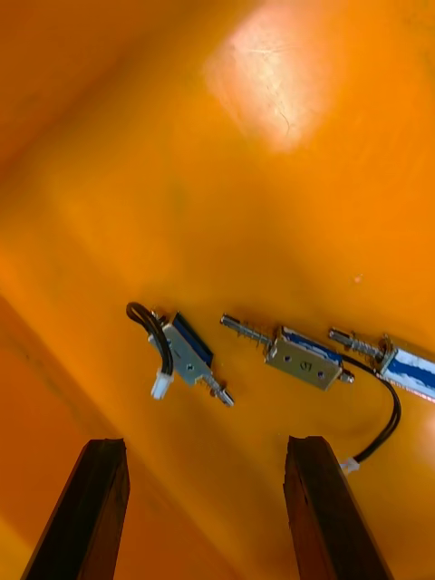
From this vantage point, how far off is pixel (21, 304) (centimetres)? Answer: Roughly 17.3 centimetres from the viewpoint.
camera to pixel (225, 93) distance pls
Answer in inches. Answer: 5.2 inches.
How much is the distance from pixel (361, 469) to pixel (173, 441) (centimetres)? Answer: Somewhere around 9.7 centimetres.
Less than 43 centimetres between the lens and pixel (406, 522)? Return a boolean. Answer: True
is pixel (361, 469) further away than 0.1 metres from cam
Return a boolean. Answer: True
